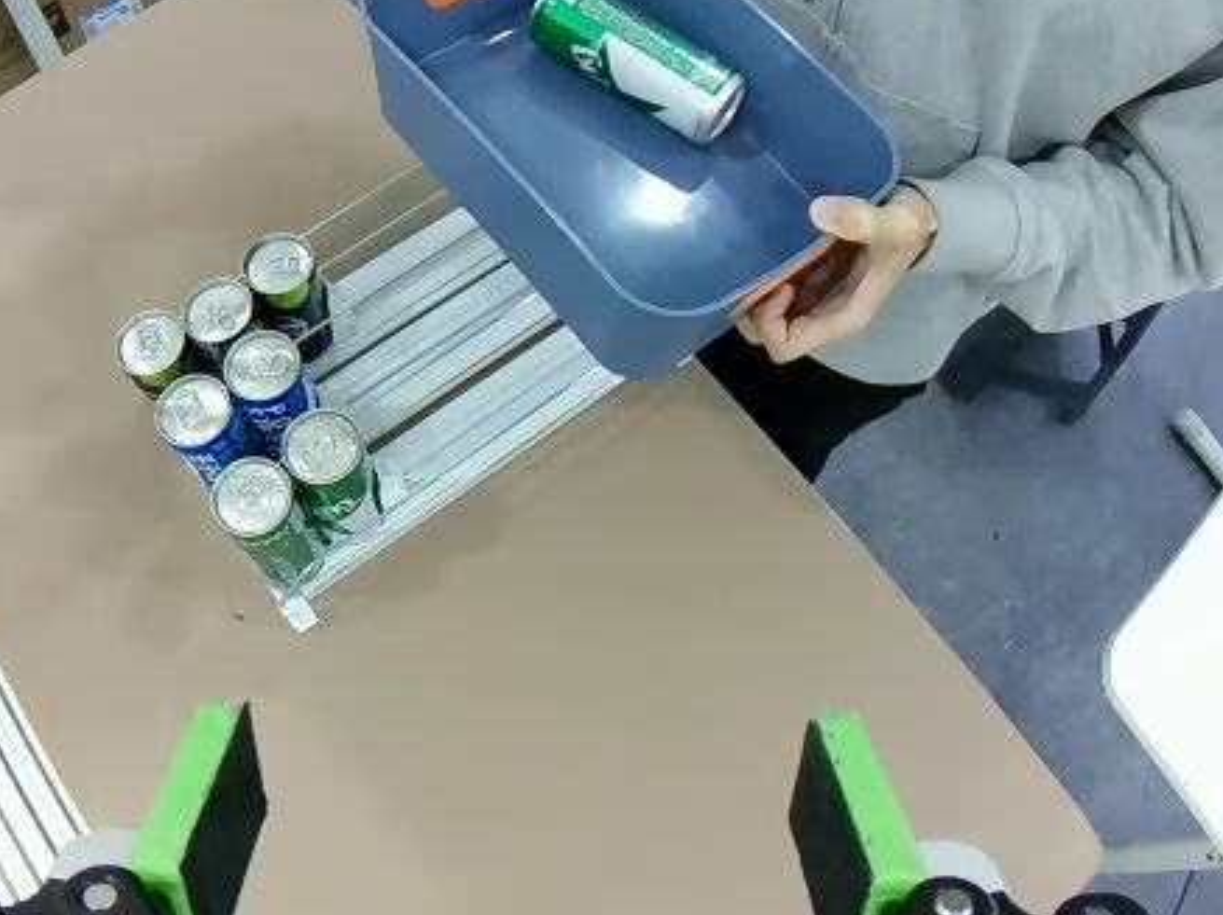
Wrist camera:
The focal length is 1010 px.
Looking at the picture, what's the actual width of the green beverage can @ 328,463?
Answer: 0.048 metres
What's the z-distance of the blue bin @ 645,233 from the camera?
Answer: 0.584 metres
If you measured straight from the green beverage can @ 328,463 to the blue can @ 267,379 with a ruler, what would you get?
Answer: 0.073 metres
